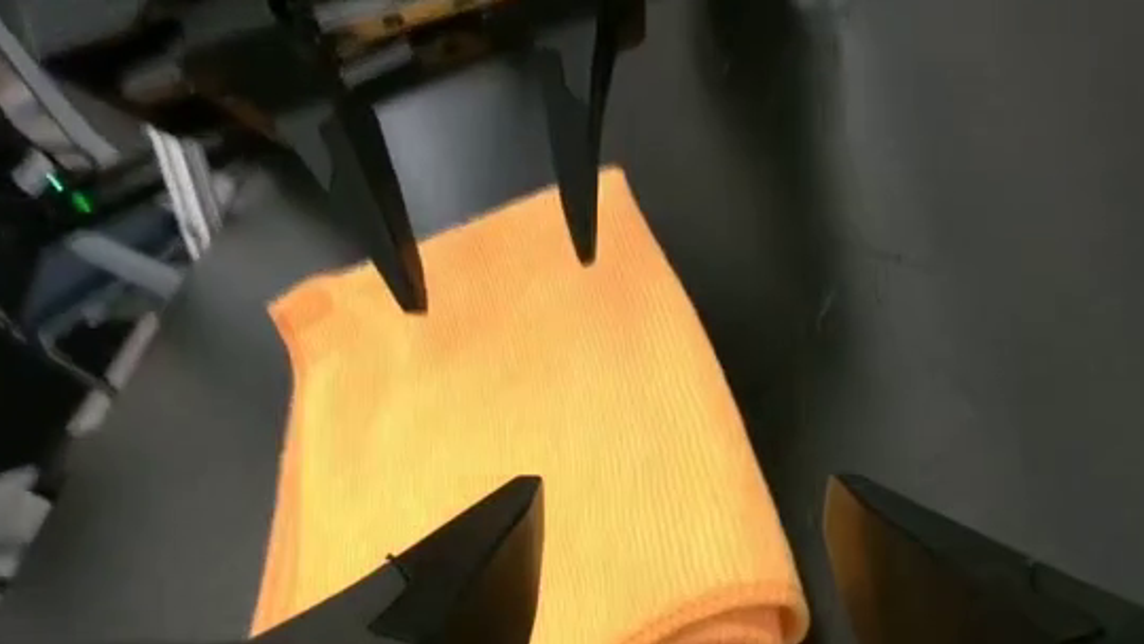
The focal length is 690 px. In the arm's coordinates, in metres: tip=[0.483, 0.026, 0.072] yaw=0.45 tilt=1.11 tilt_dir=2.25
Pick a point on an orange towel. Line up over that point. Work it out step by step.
Orange towel: at (551, 380)
Spot straight below the gripper: (761, 609)
Offset right in the picture ≈ -0.056 m
Offset up in the picture ≈ 0.085 m
Picture right, in the arm's axes = (cos(yaw), sin(yaw)) = (cos(0.45), sin(0.45)) = (0.900, 0.435)
Picture up, in the arm's axes = (-sin(yaw), cos(yaw)) = (-0.435, 0.900)
Move = offset right × picture right + offset up × picture up = -0.056 × (0.900, 0.435) + 0.085 × (-0.435, 0.900) = (-0.087, 0.052) m
Goal = tip + move = (0.483, 0.026) + (-0.087, 0.052) = (0.396, 0.078) m
Distance to move = √((-0.087)² + 0.052²) = 0.101 m
Lined up to begin with (within 0.02 m)? 0.101 ≥ 0.02, so no
